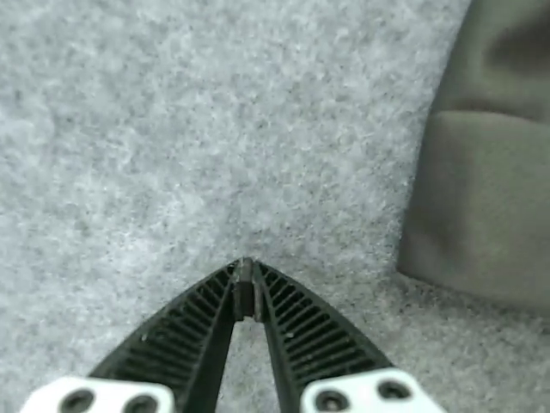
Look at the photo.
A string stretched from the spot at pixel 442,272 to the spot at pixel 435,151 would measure 3.4 cm.
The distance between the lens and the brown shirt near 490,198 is 10.4 cm.
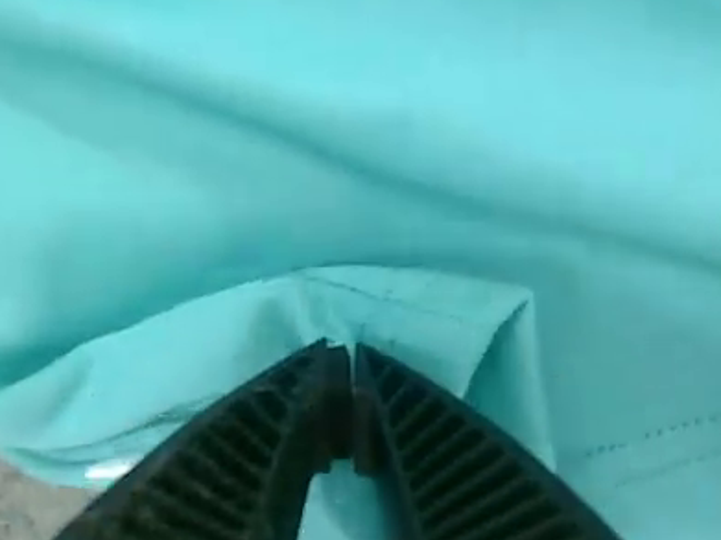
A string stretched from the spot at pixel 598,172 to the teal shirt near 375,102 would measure 3.7 cm.
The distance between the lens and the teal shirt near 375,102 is 13.1 cm.
